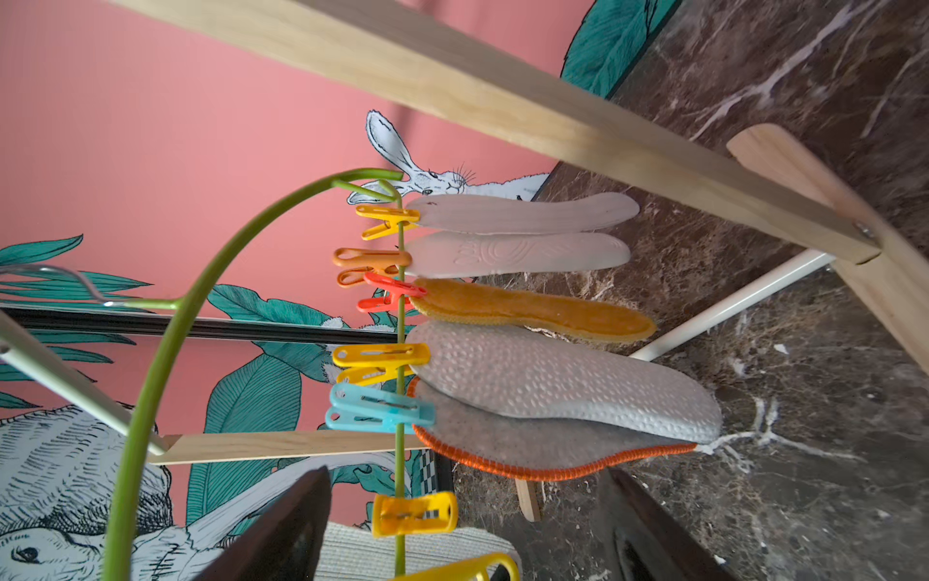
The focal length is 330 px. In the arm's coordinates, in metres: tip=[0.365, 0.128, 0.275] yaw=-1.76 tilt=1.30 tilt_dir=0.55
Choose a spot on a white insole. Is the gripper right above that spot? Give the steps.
White insole: pixel (508, 370)
Where the gripper would land: (880, 454)
Gap right in the picture ≈ -0.086 m
Gap up in the picture ≈ 0.044 m
Picture right, in the arm's axes = (cos(yaw), sin(yaw)) = (cos(-1.76), sin(-1.76)) = (-0.188, -0.982)
Picture up, in the arm's axes = (-sin(yaw), cos(yaw)) = (0.982, -0.188)
Move = gap right × picture right + gap up × picture up = -0.086 × (-0.188, -0.982) + 0.044 × (0.982, -0.188) = (0.059, 0.076) m
New position = tip + move = (0.365, 0.128) + (0.059, 0.076) = (0.424, 0.204) m
Distance to move = √(0.059² + 0.076²) = 0.096 m
Lined up (within 0.02 m)? 0.096 ≥ 0.02, so no
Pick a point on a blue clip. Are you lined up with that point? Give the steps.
Blue clip: pixel (366, 408)
Where the gripper would land: (880, 454)
Gap right in the picture ≈ -0.077 m
Gap up in the picture ≈ 0.021 m
Picture right, in the arm's axes = (cos(yaw), sin(yaw)) = (cos(-1.76), sin(-1.76)) = (-0.188, -0.982)
Picture up, in the arm's axes = (-sin(yaw), cos(yaw)) = (0.982, -0.188)
Move = gap right × picture right + gap up × picture up = -0.077 × (-0.188, -0.982) + 0.021 × (0.982, -0.188) = (0.035, 0.072) m
New position = tip + move = (0.365, 0.128) + (0.035, 0.072) = (0.400, 0.200) m
Distance to move = √(0.035² + 0.072²) = 0.080 m
Lined up (within 0.02 m)? 0.080 ≥ 0.02, so no
